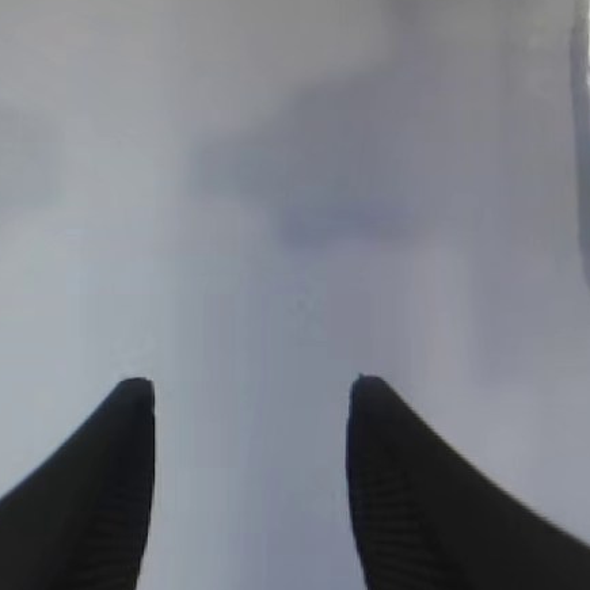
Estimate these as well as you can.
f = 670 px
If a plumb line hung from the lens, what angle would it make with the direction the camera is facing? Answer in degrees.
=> 15
